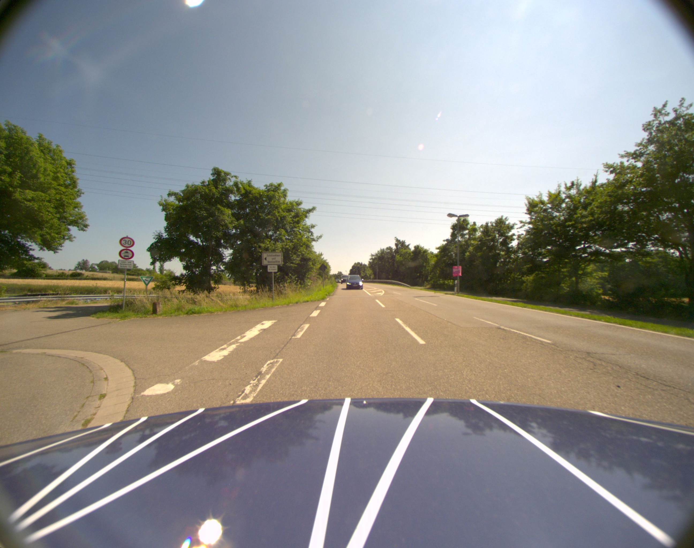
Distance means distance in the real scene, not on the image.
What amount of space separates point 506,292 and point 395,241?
138ft

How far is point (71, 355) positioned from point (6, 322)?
10.2m

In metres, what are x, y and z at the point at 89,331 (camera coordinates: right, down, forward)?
(-9.75, 2.05, 9.17)

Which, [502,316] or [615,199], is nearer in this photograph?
[502,316]

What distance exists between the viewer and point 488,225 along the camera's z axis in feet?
79.8

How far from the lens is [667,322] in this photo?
971cm

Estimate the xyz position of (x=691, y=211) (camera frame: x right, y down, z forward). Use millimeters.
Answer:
(14498, -2757, 10299)

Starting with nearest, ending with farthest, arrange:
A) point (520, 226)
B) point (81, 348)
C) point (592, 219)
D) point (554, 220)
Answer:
point (81, 348) → point (592, 219) → point (554, 220) → point (520, 226)

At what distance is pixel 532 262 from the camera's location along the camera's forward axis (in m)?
20.9

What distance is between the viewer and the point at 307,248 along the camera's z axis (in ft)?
69.8

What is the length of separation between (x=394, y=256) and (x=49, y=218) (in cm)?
5402

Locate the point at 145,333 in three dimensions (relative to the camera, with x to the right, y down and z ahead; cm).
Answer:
(-684, 190, 824)

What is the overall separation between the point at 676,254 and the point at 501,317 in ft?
36.9

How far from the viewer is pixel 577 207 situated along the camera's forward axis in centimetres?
1587

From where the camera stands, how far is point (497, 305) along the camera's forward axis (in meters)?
11.8

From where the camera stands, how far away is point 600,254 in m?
15.3

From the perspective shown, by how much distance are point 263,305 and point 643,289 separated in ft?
59.8

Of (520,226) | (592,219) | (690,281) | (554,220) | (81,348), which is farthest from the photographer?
(520,226)

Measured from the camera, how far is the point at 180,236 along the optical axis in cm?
1876

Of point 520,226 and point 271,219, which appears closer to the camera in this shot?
point 271,219

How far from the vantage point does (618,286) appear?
476 inches

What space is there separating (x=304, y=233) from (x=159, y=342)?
649 inches
